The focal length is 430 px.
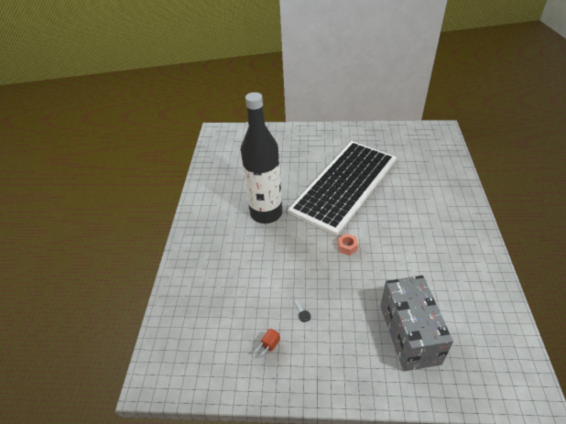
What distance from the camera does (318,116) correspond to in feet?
7.702

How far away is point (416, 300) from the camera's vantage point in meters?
0.728

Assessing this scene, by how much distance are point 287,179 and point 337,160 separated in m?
0.136

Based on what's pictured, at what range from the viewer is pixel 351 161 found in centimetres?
108.9

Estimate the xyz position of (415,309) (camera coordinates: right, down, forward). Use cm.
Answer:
(21.8, 16.1, 71.6)

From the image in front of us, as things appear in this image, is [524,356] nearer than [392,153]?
Yes

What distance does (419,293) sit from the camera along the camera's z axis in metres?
0.738

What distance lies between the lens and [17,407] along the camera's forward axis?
1588mm

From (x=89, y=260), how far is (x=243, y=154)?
1.498m

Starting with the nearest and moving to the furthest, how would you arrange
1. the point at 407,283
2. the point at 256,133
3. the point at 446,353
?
the point at 446,353 → the point at 407,283 → the point at 256,133

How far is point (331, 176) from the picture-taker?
1055 millimetres

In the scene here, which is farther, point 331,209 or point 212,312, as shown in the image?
point 331,209

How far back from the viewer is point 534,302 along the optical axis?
70.33 inches

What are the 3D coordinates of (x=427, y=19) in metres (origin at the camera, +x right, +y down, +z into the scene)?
(0.646, -0.862, 1.950)

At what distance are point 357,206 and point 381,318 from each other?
278 mm

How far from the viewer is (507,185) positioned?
2268 mm

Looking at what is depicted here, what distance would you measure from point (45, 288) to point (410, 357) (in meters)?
1.794
